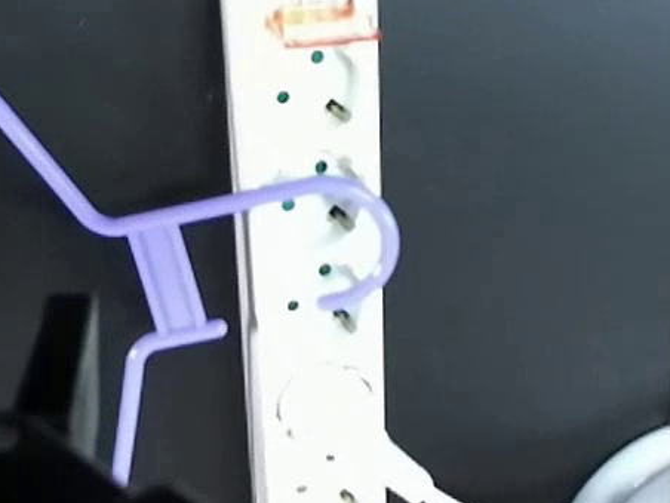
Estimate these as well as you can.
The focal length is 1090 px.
For this image, determine the depth of point <592, 229>.
The depth is 48.8 cm.
Compute the depth of point <463, 267> in camera coordinates.
The camera is 47.7 cm from point <463, 267>.
Distance from point <193, 429> to point <288, 199>?
About 11.7 cm, straight-line.
i need the depth for point <288, 199>
Its depth is about 41.6 cm.
